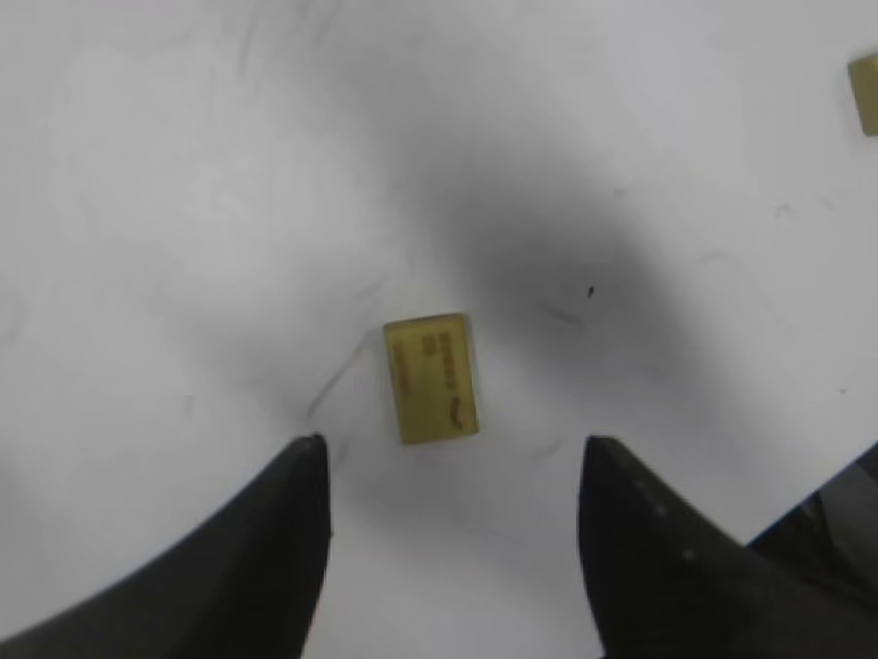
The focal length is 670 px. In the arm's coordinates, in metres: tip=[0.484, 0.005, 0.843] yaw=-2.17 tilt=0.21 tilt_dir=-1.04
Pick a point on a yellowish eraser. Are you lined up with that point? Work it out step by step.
Yellowish eraser: pixel (428, 349)
Going straight down, the gripper lands at: (427, 374)
Offset right in the image ≈ 0.001 m
Offset up in the image ≈ 0.008 m
Image right, in the arm's axes = (cos(yaw), sin(yaw)) = (cos(-2.17), sin(-2.17)) = (-0.564, -0.826)
Image up, in the arm's axes = (-sin(yaw), cos(yaw)) = (0.826, -0.564)
Move = offset right · image right + offset up · image up = 0.001 · (-0.564, -0.826) + 0.008 · (0.826, -0.564) = (0.006, -0.005) m
Goal = tip + move = (0.484, 0.005) + (0.006, -0.005) = (0.490, 0.000) m
Length of the move = √(0.006² + (-0.005)²) = 0.008 m
Lined up (within 0.02 m)? 0.008 < 0.02, so yes
